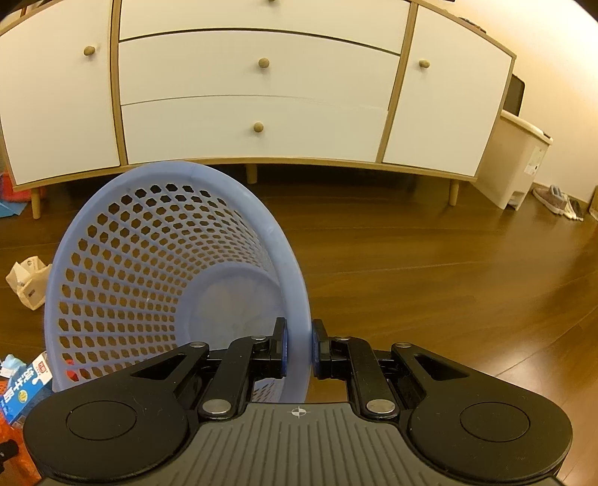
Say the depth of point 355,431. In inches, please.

about 1.9in

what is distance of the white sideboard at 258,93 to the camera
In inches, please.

about 18.5in

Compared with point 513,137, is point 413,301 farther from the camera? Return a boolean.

false

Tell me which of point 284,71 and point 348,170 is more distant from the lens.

point 348,170

